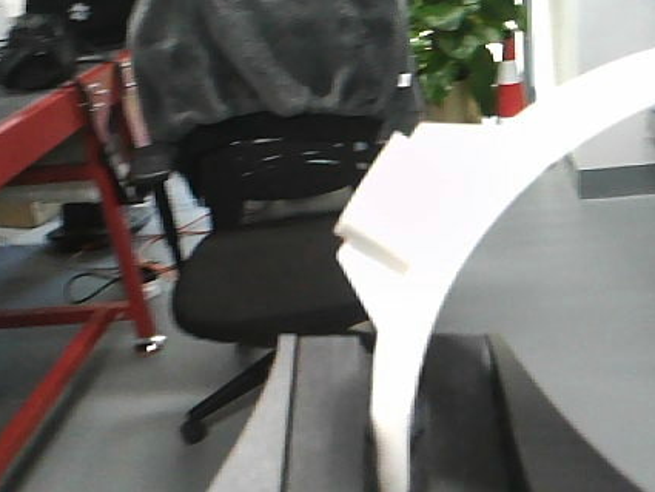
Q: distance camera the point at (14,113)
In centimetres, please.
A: 172.1 cm
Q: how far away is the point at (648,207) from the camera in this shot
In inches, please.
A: 92.4 in
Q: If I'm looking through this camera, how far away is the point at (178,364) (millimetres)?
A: 2085 mm
